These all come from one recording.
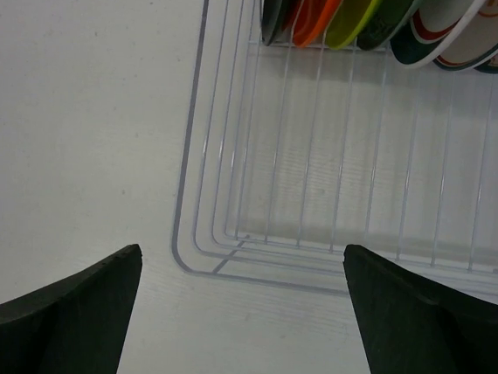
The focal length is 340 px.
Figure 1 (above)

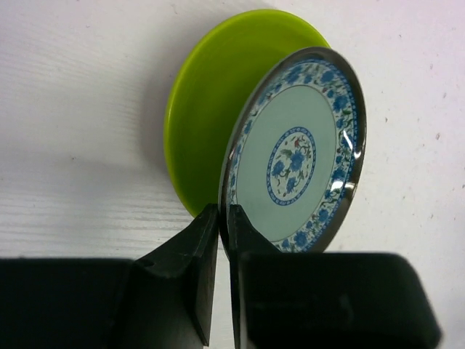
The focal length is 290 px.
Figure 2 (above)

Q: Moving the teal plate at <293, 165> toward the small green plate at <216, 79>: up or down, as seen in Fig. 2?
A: Up
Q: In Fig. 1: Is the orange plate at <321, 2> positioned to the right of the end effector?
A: Yep
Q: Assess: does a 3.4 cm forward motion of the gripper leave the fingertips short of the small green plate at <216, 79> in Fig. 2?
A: Yep
